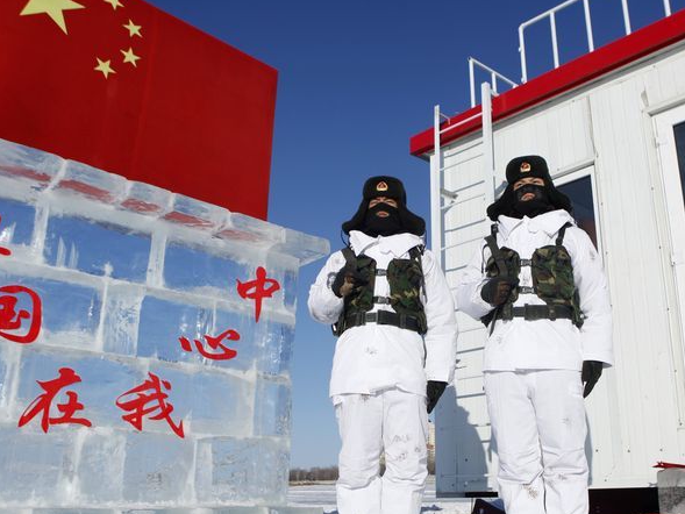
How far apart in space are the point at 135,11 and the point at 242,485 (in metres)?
2.93

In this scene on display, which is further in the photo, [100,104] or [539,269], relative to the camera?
[100,104]

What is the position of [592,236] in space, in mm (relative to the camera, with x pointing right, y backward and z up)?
(2021, -5328, 164)

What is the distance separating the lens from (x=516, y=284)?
3.35 meters

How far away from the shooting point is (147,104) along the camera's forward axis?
4193mm

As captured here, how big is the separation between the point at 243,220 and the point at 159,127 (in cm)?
75

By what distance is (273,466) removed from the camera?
412cm

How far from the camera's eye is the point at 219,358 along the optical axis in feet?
13.3

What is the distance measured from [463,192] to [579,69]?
1.52 m

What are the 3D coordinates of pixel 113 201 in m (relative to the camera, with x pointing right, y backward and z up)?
(-1.22, -3.80, 0.30)

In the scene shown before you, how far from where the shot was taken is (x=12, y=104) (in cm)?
365

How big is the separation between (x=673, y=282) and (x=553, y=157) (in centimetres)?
158

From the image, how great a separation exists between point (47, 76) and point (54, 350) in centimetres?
148

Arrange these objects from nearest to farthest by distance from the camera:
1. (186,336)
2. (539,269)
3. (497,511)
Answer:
1. (539,269)
2. (186,336)
3. (497,511)

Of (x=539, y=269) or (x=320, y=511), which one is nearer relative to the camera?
(x=539, y=269)

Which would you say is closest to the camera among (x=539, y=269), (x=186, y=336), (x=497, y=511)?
(x=539, y=269)

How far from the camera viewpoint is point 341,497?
346cm

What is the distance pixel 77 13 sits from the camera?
4.04 metres

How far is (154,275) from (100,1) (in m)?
1.69

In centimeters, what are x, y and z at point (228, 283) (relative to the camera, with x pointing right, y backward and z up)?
(-68, -421, -16)

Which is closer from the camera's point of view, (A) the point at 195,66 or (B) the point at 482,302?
(B) the point at 482,302

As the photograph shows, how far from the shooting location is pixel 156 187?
3875 mm

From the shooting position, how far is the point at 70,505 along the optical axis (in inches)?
133
